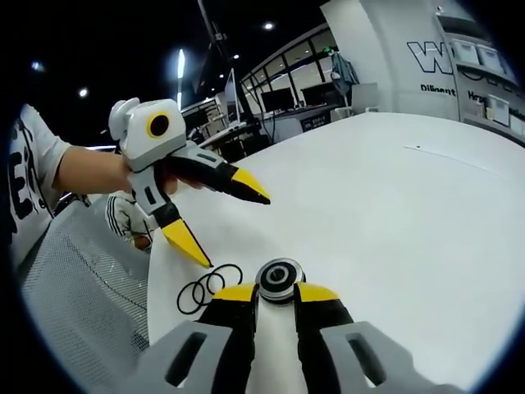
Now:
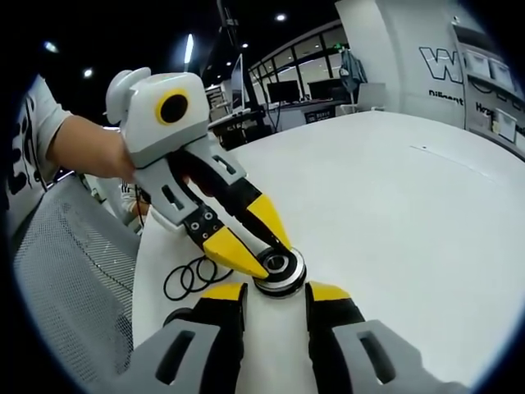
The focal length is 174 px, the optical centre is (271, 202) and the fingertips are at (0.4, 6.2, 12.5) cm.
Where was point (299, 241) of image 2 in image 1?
[297, 251]
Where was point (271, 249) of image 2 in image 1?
[272, 262]
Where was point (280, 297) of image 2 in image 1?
[283, 304]
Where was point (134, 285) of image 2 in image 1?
[147, 301]
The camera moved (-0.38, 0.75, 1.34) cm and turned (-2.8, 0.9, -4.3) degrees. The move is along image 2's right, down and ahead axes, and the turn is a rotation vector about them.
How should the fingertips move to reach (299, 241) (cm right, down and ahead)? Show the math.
In image 1: (297, 251)
Lens distortion: small
With the camera's turn undone = (297, 251) rotated by (2.8, -0.9, 4.3) degrees = (291, 244)
Disparity in x = 291 - 299 = -8 px, too small to triangulate
Depth by eye ≈ 16.3 cm
Right of the camera ≈ 2.8 cm
Down from the camera ≈ 3.8 cm
From the fingertips = (right, down, depth) - fingertips = (2.8, 3.8, 16.3) - (0.4, 6.2, 12.5) = (2.4, -2.4, 3.8) cm
Between the fingers? no
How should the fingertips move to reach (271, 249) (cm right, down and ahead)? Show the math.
In image 1: (272, 262)
Lens distortion: small
With the camera's turn undone = (272, 262) rotated by (2.8, -0.9, 4.3) degrees = (265, 252)
Disparity in x = 265 - 271 = -6 px, too small to triangulate
Depth by eye ≈ 13.7 cm
Right of the camera = (x - centre x) * depth / focal length = (271 - 271) * 13.7 / 174 = 0.0 cm
Down from the camera = (y - centre y) * depth / focal length = (249 - 202) * 13.7 / 174 = 3.7 cm
From the fingertips = (right, down, depth) - fingertips = (0.0, 3.7, 13.7) - (0.4, 6.2, 12.5) = (-0.4, -2.5, 1.2) cm
Between the fingers? no
